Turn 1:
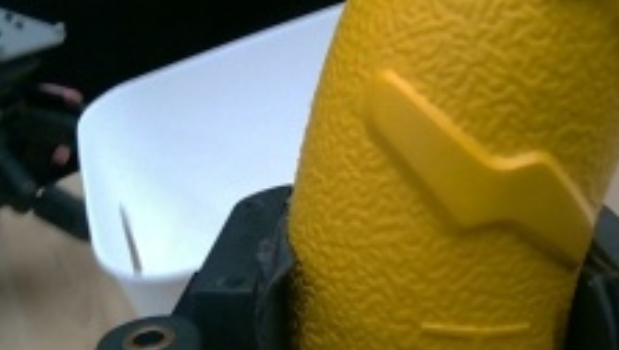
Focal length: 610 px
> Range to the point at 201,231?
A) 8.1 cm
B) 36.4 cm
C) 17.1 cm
B
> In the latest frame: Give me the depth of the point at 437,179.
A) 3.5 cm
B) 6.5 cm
B
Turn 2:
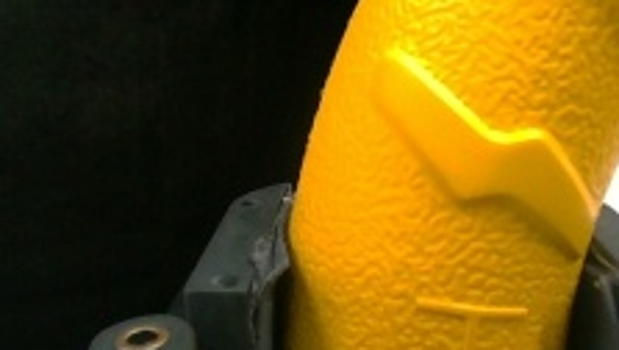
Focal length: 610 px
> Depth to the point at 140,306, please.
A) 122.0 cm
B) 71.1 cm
A
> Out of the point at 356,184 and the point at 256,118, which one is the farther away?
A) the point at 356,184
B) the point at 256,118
B
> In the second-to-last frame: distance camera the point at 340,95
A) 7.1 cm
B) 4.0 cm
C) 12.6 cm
A
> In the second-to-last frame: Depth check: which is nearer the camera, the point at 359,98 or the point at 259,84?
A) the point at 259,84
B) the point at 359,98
B
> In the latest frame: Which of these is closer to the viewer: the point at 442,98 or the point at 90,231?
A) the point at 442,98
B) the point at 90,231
A
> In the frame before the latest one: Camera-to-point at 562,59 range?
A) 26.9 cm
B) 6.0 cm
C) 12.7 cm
B
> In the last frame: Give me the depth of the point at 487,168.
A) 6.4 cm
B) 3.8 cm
A
